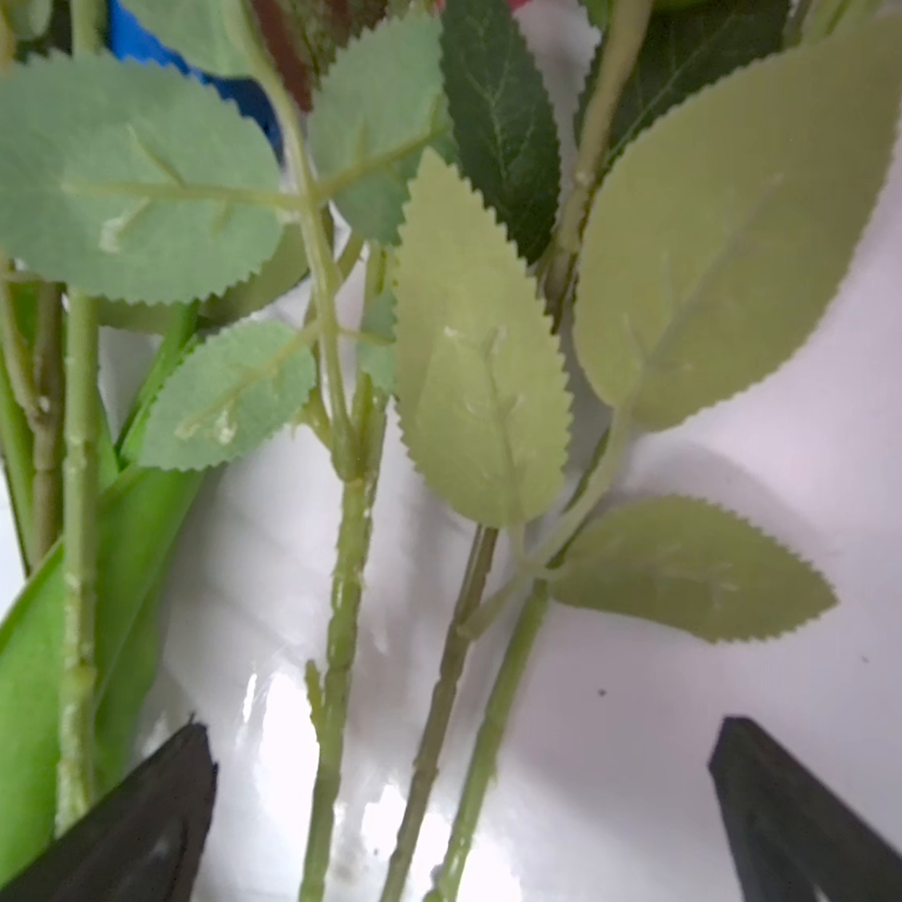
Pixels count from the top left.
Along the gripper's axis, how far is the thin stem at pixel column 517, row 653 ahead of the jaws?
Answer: 19 mm
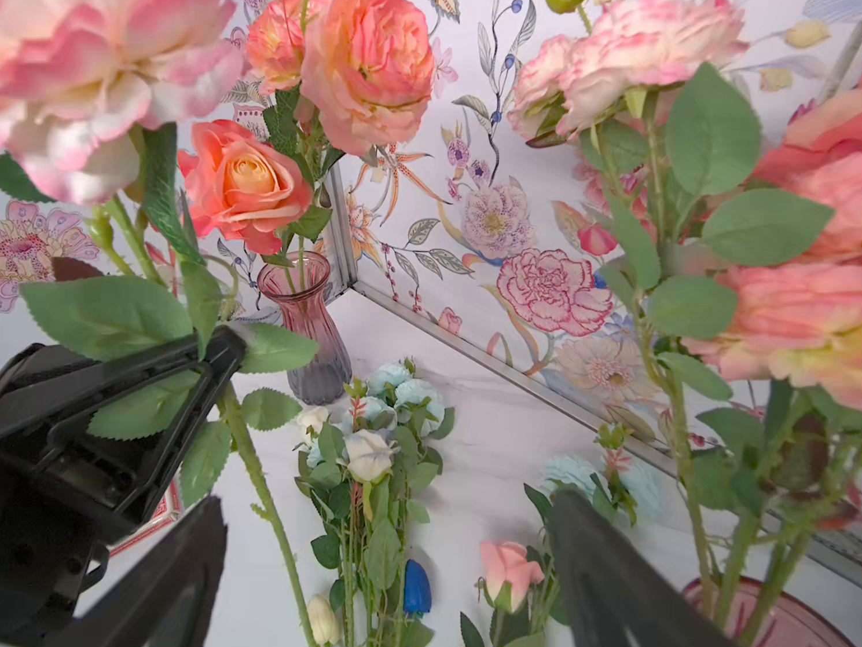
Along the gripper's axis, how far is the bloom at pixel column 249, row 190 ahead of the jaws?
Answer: 171 mm
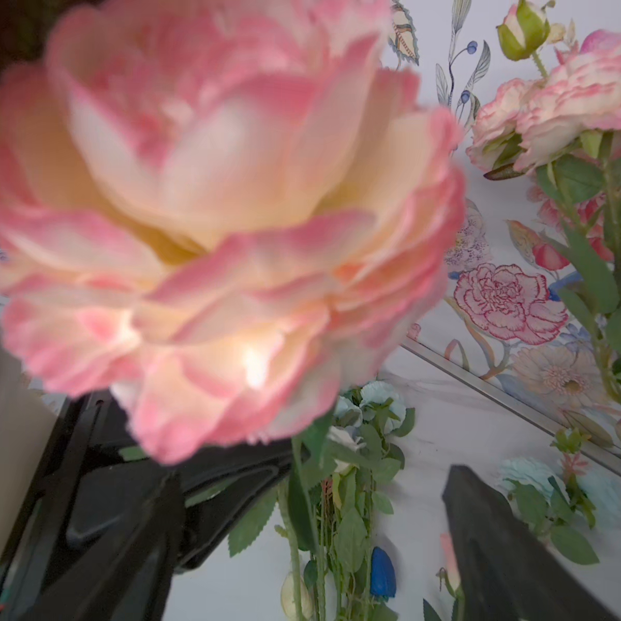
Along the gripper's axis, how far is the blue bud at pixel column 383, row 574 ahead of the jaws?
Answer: 164 mm
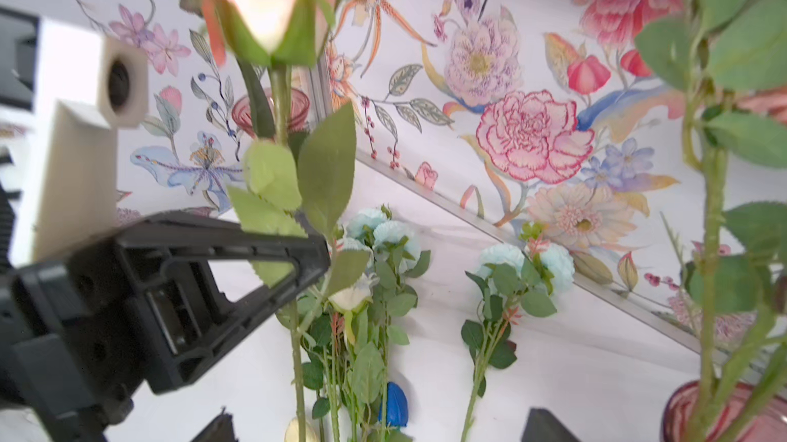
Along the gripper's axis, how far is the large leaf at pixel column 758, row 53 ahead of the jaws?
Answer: 80 mm
